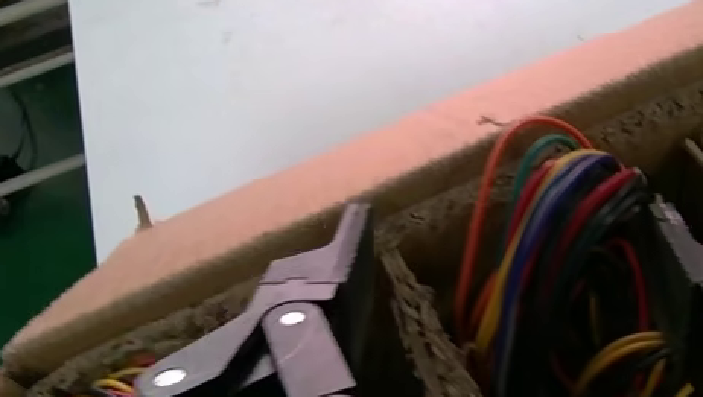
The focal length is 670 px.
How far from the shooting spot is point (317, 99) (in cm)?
62.4

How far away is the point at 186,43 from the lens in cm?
72.3

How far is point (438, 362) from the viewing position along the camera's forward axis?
15.9 cm

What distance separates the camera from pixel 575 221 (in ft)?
0.500

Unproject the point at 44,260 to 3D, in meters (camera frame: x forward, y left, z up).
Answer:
(1.713, 0.715, -0.150)

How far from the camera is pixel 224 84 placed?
670 millimetres

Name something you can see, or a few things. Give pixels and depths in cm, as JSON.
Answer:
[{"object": "cardboard divider", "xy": [438, 358], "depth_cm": 16.0}]

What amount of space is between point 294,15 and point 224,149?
6.75 inches

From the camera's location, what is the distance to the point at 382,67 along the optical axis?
0.623m

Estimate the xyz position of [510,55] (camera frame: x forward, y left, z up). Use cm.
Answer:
(58.7, -14.4, 12.9)

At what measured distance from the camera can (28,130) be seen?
2.039 meters

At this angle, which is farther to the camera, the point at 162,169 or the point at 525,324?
the point at 162,169

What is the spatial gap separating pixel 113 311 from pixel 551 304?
0.111 meters

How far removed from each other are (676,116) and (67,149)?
6.446 ft

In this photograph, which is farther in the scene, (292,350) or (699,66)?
(699,66)

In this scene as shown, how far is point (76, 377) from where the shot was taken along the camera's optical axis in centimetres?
17.9

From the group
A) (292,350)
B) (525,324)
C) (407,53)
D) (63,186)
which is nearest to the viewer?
(292,350)

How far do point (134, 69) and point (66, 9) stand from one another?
0.809 m
